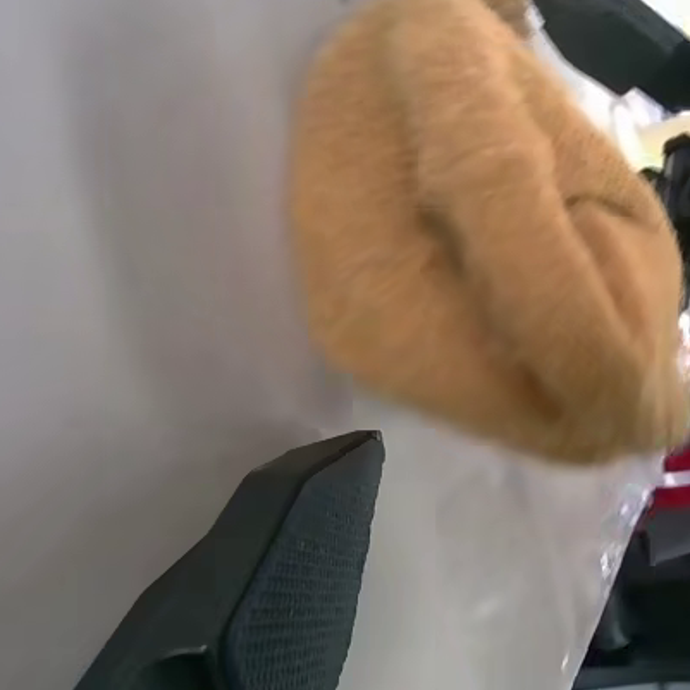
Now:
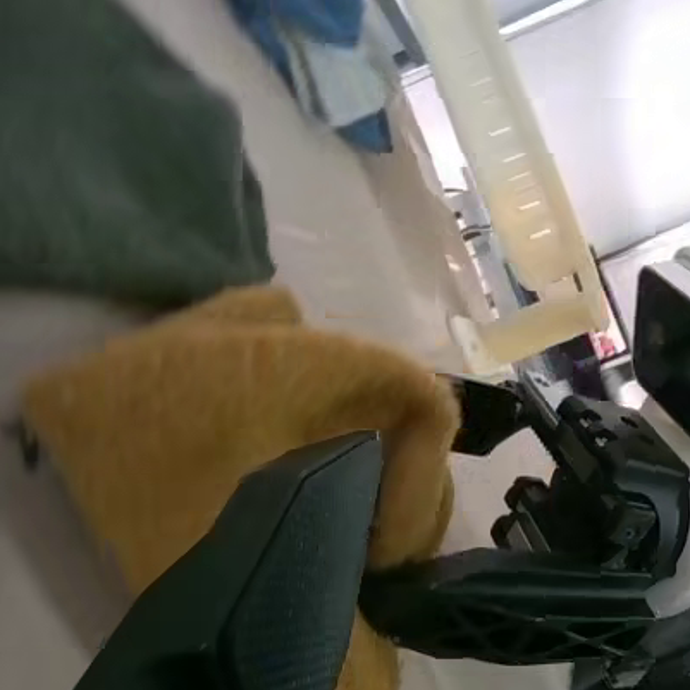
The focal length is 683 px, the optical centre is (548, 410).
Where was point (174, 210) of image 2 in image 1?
out of view
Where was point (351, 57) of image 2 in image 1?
out of view
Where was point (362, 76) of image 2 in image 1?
out of view
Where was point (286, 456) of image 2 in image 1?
on the gripper
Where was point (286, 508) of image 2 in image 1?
on the gripper
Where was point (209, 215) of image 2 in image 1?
out of view
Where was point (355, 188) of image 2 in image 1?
out of view
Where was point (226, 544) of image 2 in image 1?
on the gripper
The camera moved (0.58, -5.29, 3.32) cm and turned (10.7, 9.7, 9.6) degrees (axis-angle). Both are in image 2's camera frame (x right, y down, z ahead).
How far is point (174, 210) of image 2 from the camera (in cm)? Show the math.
In image 1: out of view, so can't triangulate
Depth ≈ 17.3 cm
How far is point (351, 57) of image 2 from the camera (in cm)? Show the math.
In image 1: out of view, so can't triangulate
Depth ≈ 37.2 cm
